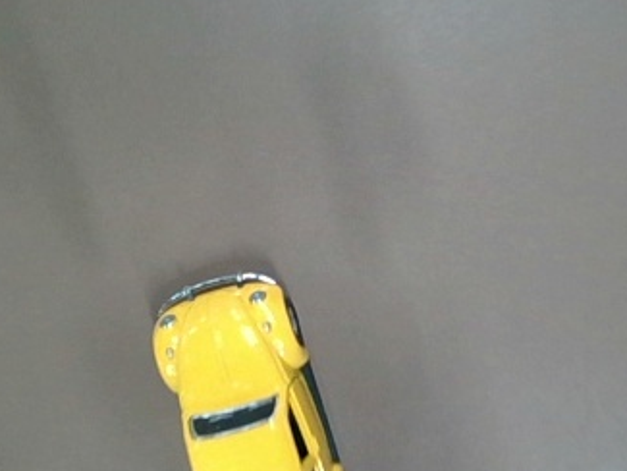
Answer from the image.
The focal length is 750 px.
Q1. Estimate the distance between the camera and the yellow beetle car at pixel [257, 439]. Measure in inches.
A1. 9

Q2. How far apart are the yellow beetle car at pixel [257, 439] and the surface at [545, 33] in real space, point to point (inches)?
A2. 6

Q3. the depth at the surface at [122, 151] (inches)?
A3. 10

Q4. What's the camera's distance to the surface at [579, 101] (inches)?
A4. 10

